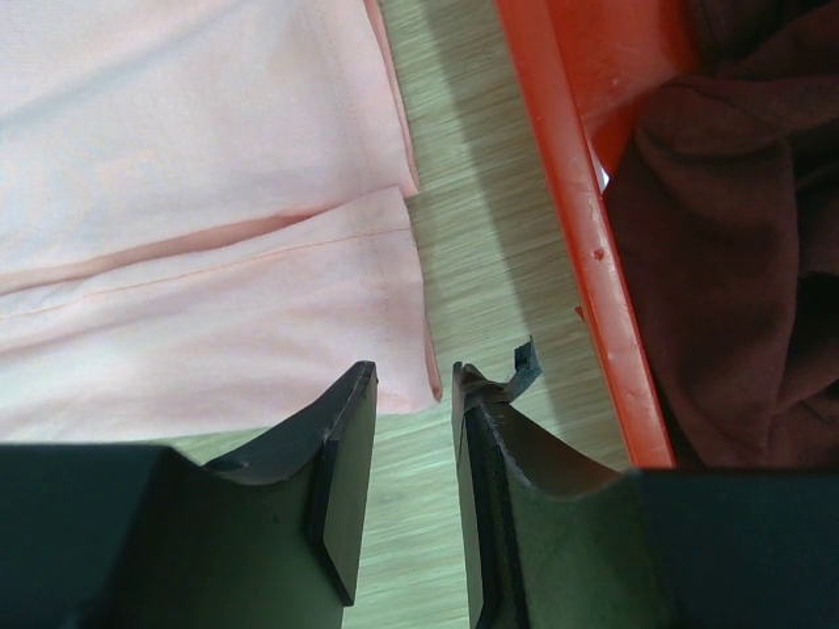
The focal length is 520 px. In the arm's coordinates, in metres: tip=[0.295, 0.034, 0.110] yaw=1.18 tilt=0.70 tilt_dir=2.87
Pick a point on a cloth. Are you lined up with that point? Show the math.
Cloth: pixel (724, 189)
Going straight down, the gripper lands at: (436, 314)
Offset right in the image ~ 0.103 m
Offset up in the image ~ 0.055 m
Image right, in the arm's axes = (cos(yaw), sin(yaw)) = (cos(1.18), sin(1.18)) = (0.381, 0.925)
Image up, in the arm's axes = (-sin(yaw), cos(yaw)) = (-0.925, 0.381)
Move = offset right * image right + offset up * image up = 0.103 * (0.381, 0.925) + 0.055 * (-0.925, 0.381) = (-0.012, 0.116) m
New position = tip + move = (0.295, 0.034) + (-0.012, 0.116) = (0.283, 0.150) m
Length of the move = sqrt((-0.012)**2 + 0.116**2) = 0.117 m
Lined up (within 0.02 m)? 0.117 >= 0.02, so no
